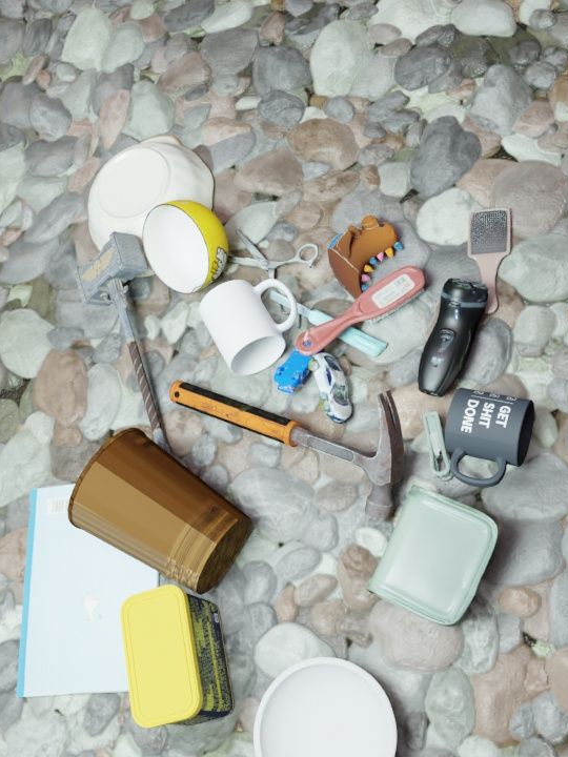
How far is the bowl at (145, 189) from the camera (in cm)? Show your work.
Endpoints: (88, 226), (213, 174)
Physical size ≈ 18.2 cm
Apparent size = √((213 - 88)² + (226 - 174)²) = 135 px
Focal length ≈ 970 px
Depth = focal length × physical size / apparent size = 970 × 18.2 / 135 = 130.8 cm
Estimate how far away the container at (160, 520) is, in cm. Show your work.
Endpoints: (86, 465), (238, 555)
Physical size ≈ 19.8 cm
Apparent size = √((238 - 86)² + (555 - 465)²) = 177 px
Depth = focal length × physical size / apparent size = 970 × 19.8 / 177 = 108.5 cm
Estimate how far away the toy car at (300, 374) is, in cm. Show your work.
Endpoints: (312, 355), (277, 390)
Physical size ≈ 5.9 cm
Apparent size = √((312 - 277)² + (390 - 355)²) = 49 px
Depth = focal length × physical size / apparent size = 970 × 5.9 / 49 = 116.8 cm
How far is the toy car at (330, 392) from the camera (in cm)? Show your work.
Endpoints: (320, 352), (345, 423)
Physical size ≈ 8.7 cm
Apparent size = √((345 - 320)² + (423 - 352)²) = 75 px
Depth = focal length × physical size / apparent size = 970 × 8.7 / 75 = 112.5 cm
